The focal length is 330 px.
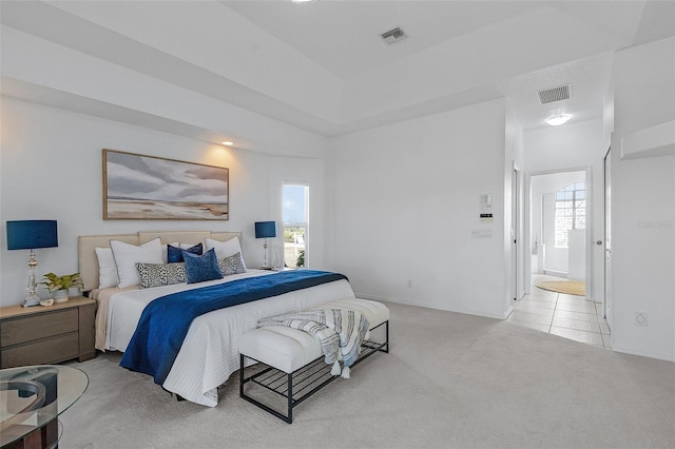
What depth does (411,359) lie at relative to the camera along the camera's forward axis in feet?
10.2

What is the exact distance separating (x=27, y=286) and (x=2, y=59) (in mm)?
2009

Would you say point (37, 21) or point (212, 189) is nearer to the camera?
point (37, 21)

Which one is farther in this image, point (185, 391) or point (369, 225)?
point (369, 225)

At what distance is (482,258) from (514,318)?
0.90m

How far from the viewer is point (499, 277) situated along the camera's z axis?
4398 mm

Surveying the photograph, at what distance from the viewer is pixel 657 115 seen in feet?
10.3

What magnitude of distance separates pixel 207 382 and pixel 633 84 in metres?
4.62

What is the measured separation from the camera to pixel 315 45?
12.9 ft

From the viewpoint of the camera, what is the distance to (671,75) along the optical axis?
10.1 feet

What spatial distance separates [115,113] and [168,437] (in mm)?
3241

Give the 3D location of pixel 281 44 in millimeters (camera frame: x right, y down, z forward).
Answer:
(-656, -2091, 3842)

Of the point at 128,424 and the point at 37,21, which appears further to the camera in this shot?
the point at 37,21

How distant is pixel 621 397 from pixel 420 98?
3.68 m

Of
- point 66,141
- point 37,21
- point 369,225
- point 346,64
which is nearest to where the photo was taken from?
point 37,21

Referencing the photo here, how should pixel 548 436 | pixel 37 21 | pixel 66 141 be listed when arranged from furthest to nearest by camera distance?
1. pixel 66 141
2. pixel 37 21
3. pixel 548 436

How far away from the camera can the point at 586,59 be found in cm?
335

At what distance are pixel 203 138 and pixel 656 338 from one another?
18.4 feet

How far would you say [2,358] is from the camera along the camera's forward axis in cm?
268

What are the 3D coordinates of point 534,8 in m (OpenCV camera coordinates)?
(1.96, -2.15, 3.29)

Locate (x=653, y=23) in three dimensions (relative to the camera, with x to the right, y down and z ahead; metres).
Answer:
(2.73, -1.74, 2.86)

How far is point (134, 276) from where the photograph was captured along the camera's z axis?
11.6 feet

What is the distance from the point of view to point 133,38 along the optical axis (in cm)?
283
